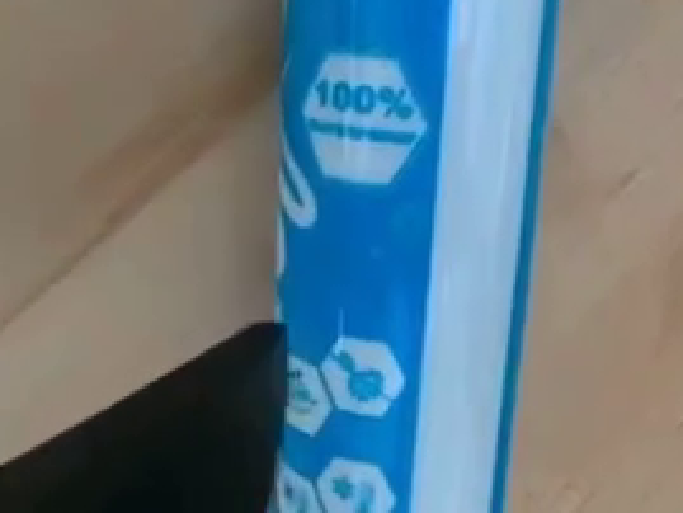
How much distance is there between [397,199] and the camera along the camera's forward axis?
128 millimetres

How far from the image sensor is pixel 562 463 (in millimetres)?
212

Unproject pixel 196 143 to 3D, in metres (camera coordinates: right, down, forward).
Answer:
(-0.027, -0.022, 0.160)

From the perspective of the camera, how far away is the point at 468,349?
0.14 meters

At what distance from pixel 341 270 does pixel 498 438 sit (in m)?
0.04

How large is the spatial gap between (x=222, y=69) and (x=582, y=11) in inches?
3.14

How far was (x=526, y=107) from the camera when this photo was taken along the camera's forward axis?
0.13 metres

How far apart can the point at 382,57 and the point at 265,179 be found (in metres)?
0.05

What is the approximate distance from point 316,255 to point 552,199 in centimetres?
7.4

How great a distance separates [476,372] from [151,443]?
0.250 ft

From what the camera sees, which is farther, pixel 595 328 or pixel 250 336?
pixel 595 328

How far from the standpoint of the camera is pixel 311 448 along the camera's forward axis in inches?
5.70

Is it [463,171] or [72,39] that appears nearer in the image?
[463,171]

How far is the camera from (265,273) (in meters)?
0.17

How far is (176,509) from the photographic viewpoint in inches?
3.00

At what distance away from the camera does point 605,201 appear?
0.627 feet

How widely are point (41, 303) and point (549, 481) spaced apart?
0.13 meters

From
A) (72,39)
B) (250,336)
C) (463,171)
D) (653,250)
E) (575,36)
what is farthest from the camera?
(653,250)

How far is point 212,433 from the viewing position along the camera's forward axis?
8.3 cm

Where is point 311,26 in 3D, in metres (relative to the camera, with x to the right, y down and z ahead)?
(-0.004, -0.035, 0.126)

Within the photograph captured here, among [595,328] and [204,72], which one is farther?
[595,328]

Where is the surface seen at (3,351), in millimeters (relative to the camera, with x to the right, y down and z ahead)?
(-62, 17, 161)

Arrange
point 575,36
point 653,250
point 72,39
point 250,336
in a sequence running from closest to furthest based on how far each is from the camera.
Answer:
1. point 250,336
2. point 72,39
3. point 575,36
4. point 653,250
